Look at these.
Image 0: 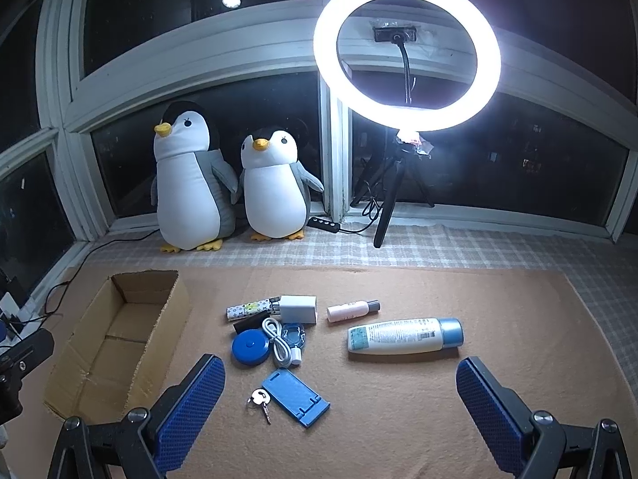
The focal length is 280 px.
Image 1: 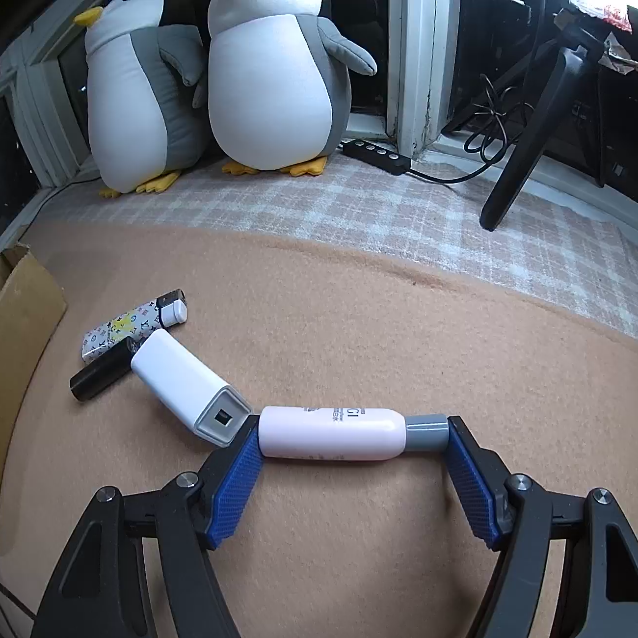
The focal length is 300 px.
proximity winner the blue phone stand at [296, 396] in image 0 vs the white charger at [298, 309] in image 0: the blue phone stand
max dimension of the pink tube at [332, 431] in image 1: 5.5 cm
